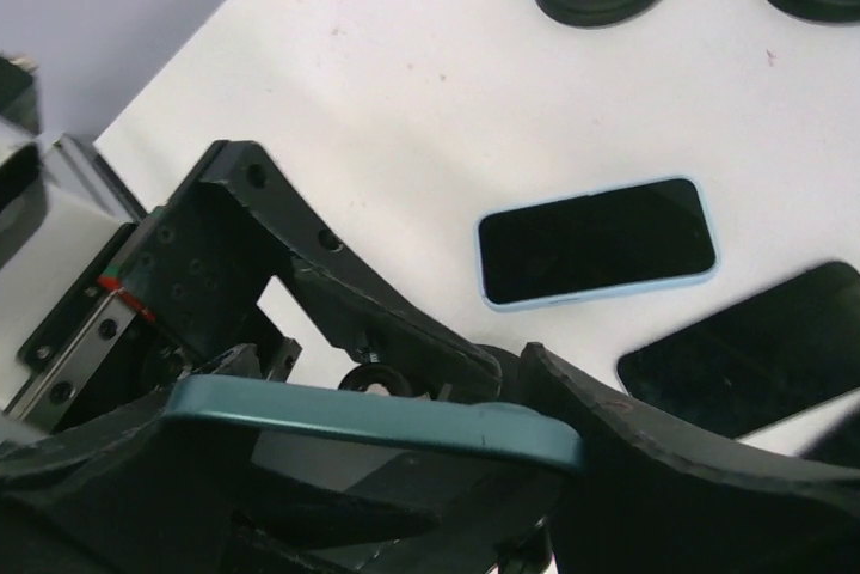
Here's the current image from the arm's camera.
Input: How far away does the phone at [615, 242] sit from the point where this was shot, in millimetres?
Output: 349
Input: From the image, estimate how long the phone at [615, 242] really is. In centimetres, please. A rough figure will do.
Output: 15
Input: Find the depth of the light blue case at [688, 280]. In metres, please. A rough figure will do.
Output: 0.33
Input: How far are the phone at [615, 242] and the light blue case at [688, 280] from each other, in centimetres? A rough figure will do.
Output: 5
